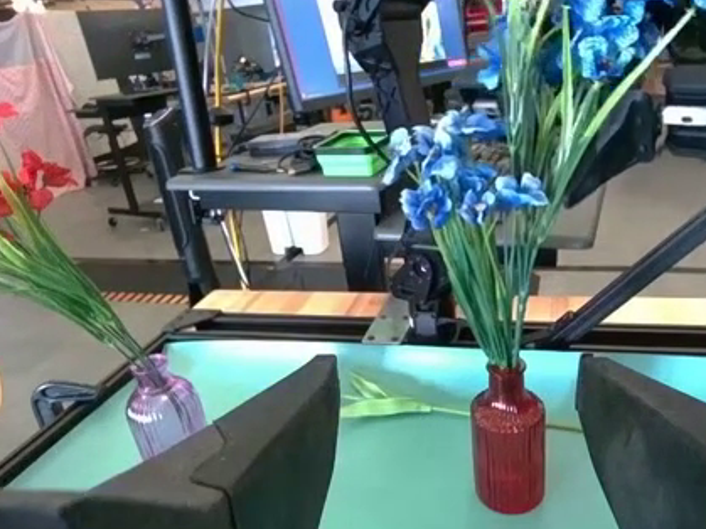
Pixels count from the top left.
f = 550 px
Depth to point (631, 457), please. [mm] Estimated at 80mm.
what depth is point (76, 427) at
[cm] It's 61.9cm away.
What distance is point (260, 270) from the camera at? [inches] It's 124.2in away.
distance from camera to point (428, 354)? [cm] Approximately 60.6cm.
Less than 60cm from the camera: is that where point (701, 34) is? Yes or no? Yes
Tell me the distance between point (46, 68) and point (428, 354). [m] I'd say 5.695m.
